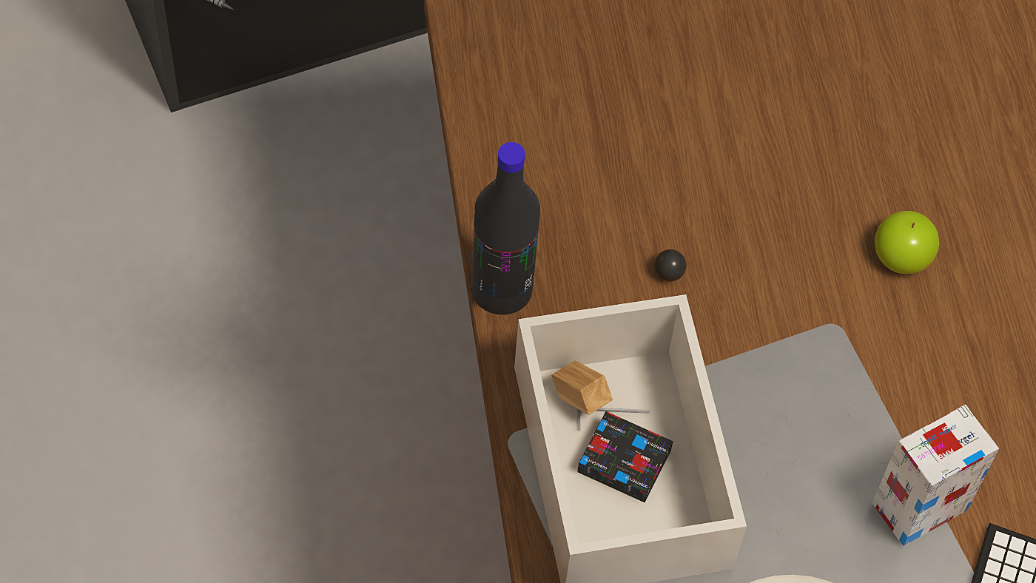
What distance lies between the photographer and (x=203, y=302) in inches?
138.21

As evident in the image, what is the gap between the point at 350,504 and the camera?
3.351 metres

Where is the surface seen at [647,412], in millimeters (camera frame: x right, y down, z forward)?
(154, 144, 2710)

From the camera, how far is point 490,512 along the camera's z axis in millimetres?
3355

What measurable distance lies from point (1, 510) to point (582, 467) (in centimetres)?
107.2

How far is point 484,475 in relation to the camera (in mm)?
3384

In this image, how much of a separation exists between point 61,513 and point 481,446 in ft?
2.054

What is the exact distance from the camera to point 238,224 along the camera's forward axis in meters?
3.584

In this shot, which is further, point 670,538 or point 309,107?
point 309,107

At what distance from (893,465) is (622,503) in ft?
1.044

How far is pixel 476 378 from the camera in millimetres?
3465

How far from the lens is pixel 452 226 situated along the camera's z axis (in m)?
3.598

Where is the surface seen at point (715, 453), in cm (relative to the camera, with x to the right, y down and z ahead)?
(22.4, 18.3, 256.8)

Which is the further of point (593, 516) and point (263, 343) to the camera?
point (263, 343)

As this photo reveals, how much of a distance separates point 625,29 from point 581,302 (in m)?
0.422

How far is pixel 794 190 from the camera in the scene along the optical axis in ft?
9.464
